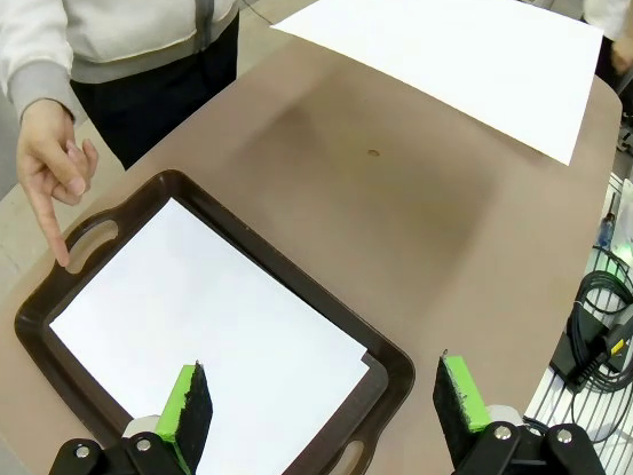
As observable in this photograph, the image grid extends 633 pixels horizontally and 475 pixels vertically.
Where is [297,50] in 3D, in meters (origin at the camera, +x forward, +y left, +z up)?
(0.636, 0.031, 0.308)

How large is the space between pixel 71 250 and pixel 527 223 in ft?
2.018

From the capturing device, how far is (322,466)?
38.4 centimetres

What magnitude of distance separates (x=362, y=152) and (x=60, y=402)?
49.9 cm

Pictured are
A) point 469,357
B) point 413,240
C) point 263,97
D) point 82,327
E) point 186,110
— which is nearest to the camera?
point 82,327

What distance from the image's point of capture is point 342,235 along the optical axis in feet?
1.650

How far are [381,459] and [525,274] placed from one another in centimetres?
30.6

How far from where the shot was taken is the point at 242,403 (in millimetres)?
404

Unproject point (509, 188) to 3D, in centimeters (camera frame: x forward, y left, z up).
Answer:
(56.7, -28.8, 7.4)

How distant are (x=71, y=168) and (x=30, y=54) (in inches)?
5.92

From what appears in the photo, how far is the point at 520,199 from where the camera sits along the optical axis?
0.561 metres

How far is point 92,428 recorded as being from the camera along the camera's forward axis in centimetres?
35.9

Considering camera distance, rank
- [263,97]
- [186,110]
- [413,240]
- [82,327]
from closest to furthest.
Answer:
[82,327] < [413,240] < [263,97] < [186,110]

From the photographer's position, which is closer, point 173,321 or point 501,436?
point 501,436

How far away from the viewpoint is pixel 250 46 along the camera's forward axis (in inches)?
75.74

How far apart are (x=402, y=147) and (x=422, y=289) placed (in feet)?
0.689

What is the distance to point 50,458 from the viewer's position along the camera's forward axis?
0.349 metres

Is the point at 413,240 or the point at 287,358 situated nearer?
the point at 287,358

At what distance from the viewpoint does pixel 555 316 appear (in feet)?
1.604

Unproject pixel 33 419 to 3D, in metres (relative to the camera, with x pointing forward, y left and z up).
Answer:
(0.365, 0.326, -0.210)

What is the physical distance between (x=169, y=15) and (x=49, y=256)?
0.356 meters

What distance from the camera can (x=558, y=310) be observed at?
0.492 m

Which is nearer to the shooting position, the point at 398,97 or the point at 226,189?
the point at 226,189
